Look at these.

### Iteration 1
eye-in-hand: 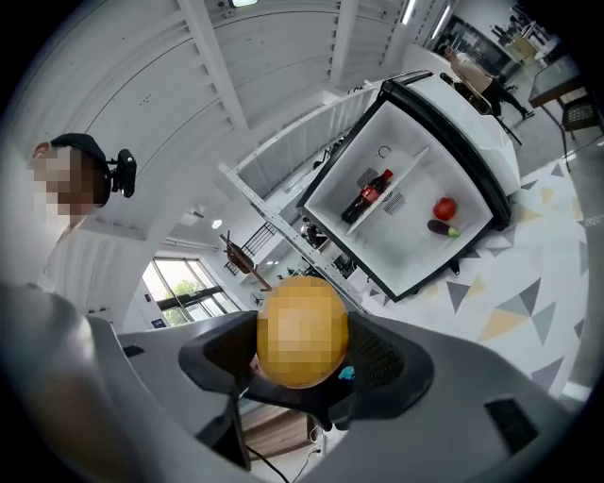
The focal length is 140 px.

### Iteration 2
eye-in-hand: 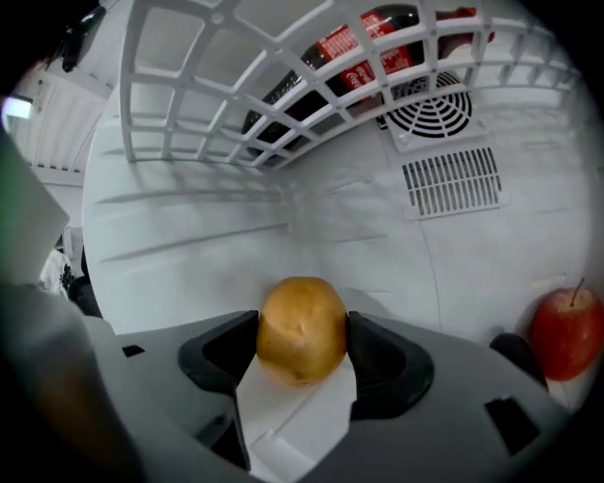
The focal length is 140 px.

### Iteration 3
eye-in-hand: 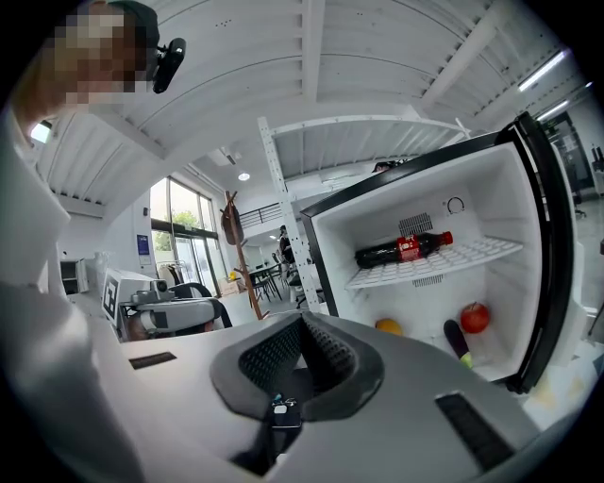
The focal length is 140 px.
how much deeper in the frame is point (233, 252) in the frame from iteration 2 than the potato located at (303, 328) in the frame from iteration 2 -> ~0.05m.
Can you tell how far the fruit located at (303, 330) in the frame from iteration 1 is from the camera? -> ~0.07m.
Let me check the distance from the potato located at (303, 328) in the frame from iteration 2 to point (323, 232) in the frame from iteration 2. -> ~0.11m.
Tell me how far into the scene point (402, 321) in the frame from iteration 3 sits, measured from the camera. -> ~0.35m.
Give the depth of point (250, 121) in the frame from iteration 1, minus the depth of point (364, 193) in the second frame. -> 1.33m.
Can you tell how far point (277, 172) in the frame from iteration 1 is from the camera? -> ~1.24m.
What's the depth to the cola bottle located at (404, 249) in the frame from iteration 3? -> ~0.29m.
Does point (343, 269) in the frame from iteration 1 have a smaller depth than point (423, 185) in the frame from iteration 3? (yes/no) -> No.
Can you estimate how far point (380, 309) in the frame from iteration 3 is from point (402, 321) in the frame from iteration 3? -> ~0.08m.
